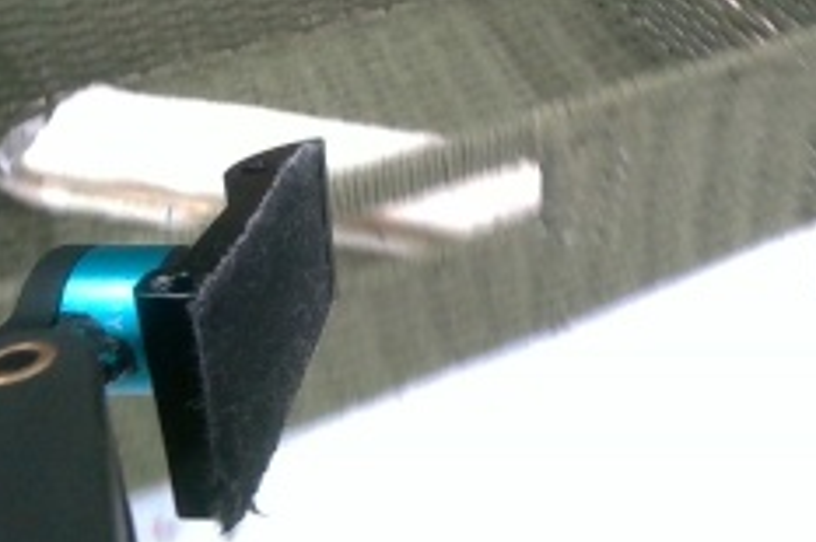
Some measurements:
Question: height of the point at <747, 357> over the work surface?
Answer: Its height is 0.000 meters.

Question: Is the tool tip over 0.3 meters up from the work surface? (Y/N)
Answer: N

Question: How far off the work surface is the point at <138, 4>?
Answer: Its height is 0.056 meters.

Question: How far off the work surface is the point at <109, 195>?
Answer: It's 0.026 meters up.

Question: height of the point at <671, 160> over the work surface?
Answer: It's 0.080 meters up.

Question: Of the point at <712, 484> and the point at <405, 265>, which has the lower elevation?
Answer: The point at <712, 484> is lower.

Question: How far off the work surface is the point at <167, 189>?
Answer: Its height is 0.031 meters.

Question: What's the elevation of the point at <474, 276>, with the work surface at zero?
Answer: It's 0.054 meters up.

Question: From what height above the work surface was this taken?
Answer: It's 0.283 meters up.

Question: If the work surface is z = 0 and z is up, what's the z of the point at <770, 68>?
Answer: It's 0.112 meters up.

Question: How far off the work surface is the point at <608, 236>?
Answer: Its height is 0.050 meters.

